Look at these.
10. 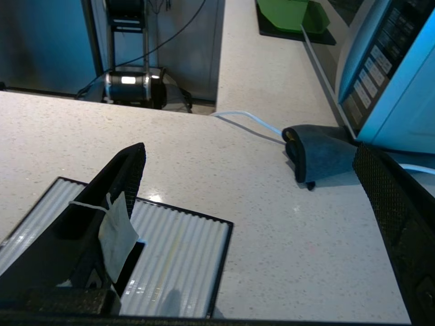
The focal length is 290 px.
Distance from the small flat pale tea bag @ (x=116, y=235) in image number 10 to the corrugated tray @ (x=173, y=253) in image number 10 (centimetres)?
9.3 centimeters
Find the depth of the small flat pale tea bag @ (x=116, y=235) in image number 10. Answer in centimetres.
9.2 centimeters
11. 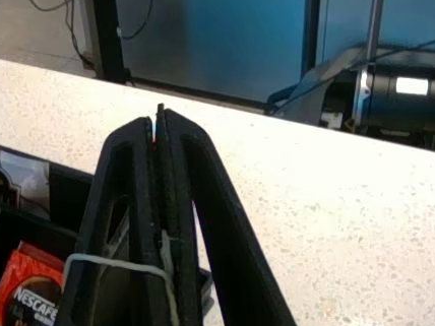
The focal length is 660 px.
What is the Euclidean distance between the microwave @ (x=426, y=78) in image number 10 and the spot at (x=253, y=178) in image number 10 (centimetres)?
26.8 centimeters
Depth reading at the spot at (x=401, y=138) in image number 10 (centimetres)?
44.3 centimeters
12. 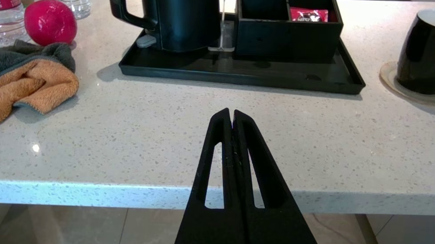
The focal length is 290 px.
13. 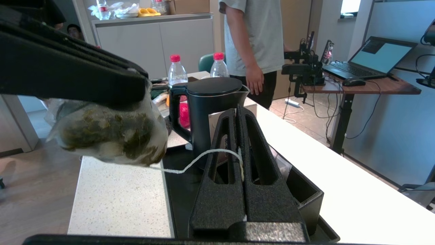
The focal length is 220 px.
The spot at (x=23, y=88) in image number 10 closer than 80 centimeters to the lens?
No
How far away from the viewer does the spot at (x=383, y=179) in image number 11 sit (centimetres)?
50.9 centimeters
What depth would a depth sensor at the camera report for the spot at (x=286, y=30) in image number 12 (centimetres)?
46.7 centimeters
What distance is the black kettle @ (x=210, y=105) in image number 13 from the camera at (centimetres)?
43.0 centimeters
